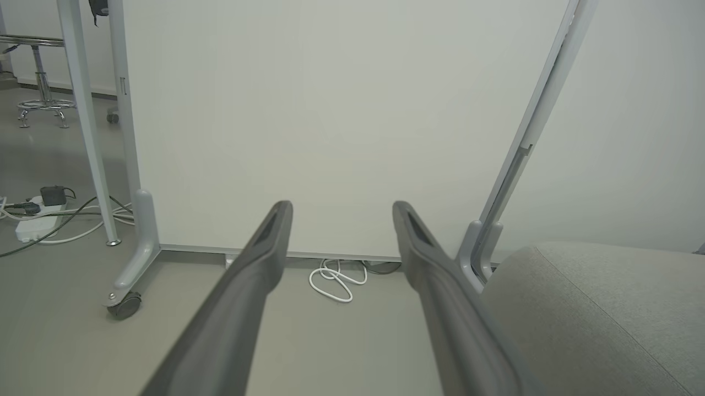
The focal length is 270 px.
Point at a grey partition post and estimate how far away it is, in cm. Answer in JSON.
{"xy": [481, 238], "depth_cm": 89.9}
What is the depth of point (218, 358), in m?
0.05
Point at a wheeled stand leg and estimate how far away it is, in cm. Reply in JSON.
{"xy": [123, 300], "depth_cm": 59.8}
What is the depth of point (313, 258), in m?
0.92
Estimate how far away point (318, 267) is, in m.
0.89
